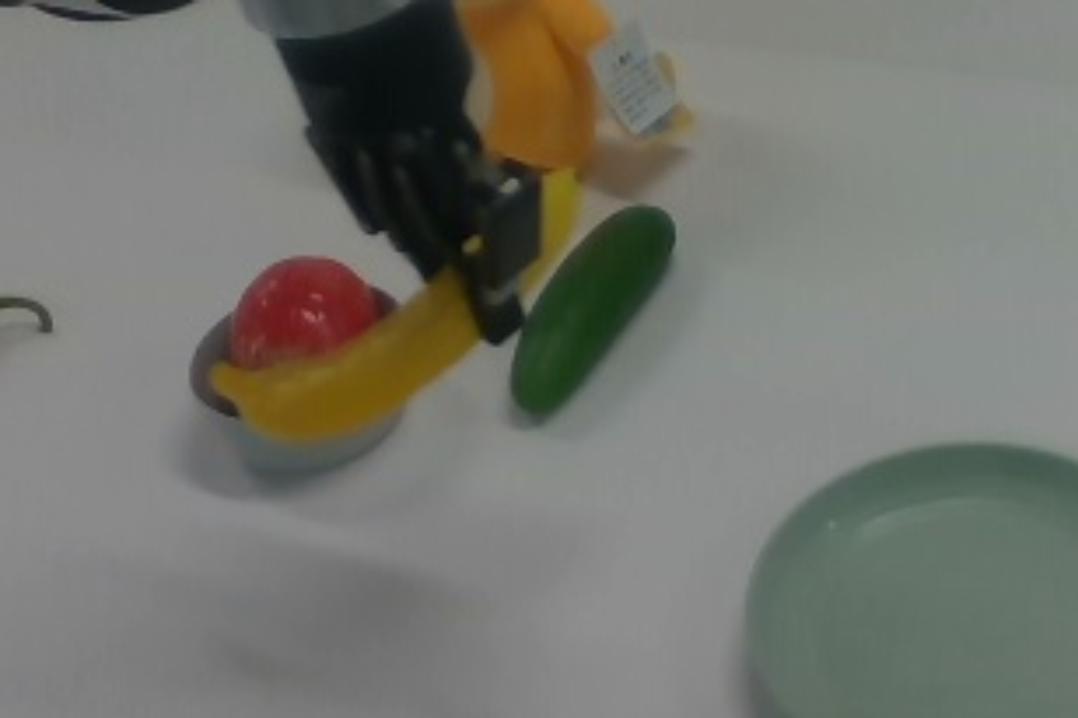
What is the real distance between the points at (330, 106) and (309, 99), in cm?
1.1
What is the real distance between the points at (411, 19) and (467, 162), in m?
0.067
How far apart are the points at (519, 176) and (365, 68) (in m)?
0.078
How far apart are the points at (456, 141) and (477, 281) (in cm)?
7.1
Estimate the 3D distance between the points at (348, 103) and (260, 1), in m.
0.055
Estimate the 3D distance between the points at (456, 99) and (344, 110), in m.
0.046
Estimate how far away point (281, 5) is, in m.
0.813
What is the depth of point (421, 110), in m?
0.851
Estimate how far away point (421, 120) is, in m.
0.853
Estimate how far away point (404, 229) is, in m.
0.928
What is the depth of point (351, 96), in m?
0.841
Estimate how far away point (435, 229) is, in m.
0.890
